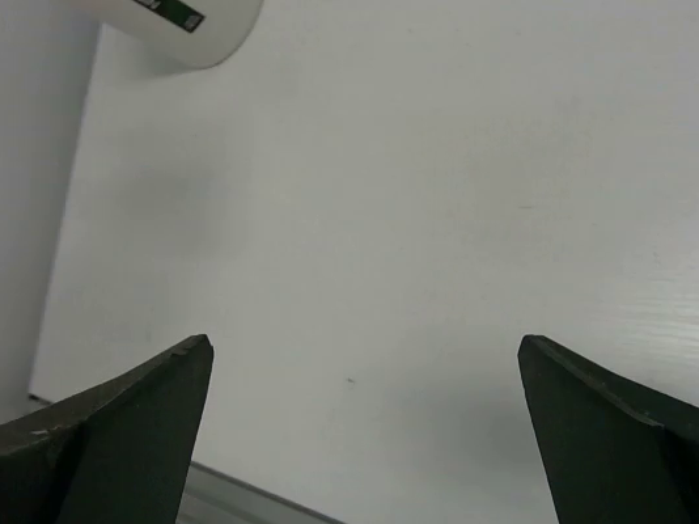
Prompt: how much behind the spot at column 358, row 413 is the spot at column 173, row 71
Reply in plain English.
Response: That's about 255 millimeters.

Prompt: I'd like to know which is nearer the camera: the spot at column 466, row 455 or the spot at column 173, row 307. Reply in plain English.
Response: The spot at column 466, row 455.

Prompt: Find the depth of the spot at column 314, row 346. Reply in plain English.
Response: Maybe 478 millimeters.

Prompt: Can you tell how far the spot at column 67, row 143 is from the camera? Reply in plain English.
Response: Looks like 899 millimeters.

Prompt: Please determine how far apart the spot at column 67, row 143 and the spot at column 173, row 71 are. Reply in plain English.
Response: Somewhere around 327 millimeters.

Prompt: What's the camera's distance to the spot at column 605, row 260? Reply in plain English.
Response: Somewhere near 349 millimeters.

Prompt: Distance between the spot at column 605, row 260 and the spot at column 466, row 455 please
Reply in plain English.
Response: My estimate is 174 millimeters.

